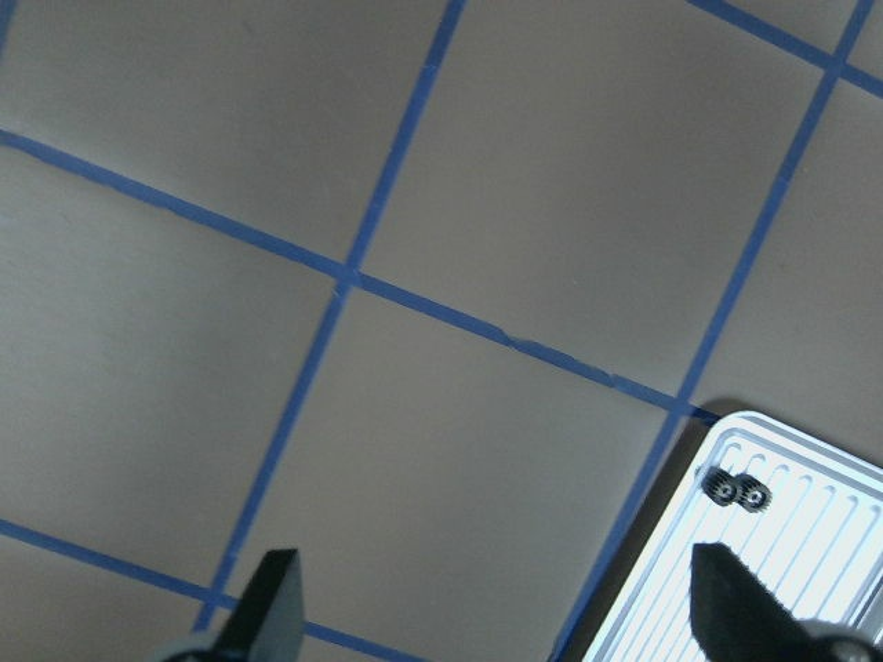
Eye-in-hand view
L/R offset to the small dark toothed bearing gear at (x=755, y=497) from the tips? In meters, please. Count right as positive. Answer: +0.200
Estimate how far from the lens the small dark toothed bearing gear at (x=755, y=497) is. In meters, please. Answer: 0.440
